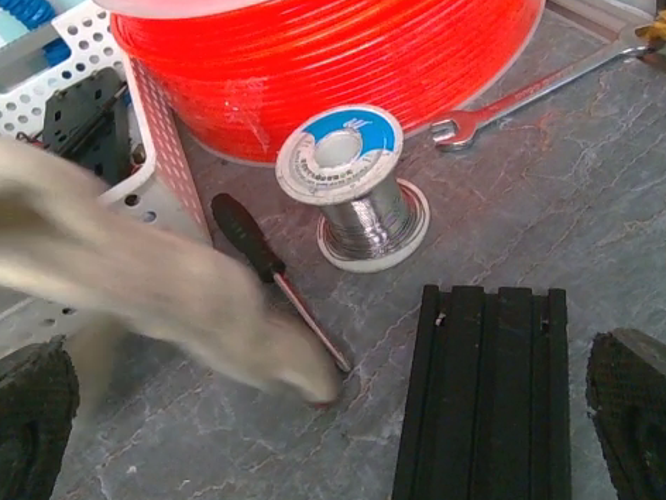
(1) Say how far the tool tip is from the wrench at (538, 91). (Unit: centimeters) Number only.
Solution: 27.9
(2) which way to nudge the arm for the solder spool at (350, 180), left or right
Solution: right
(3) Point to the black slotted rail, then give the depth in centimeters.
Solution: (480, 406), 21.0 centimeters
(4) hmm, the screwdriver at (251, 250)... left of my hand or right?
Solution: left
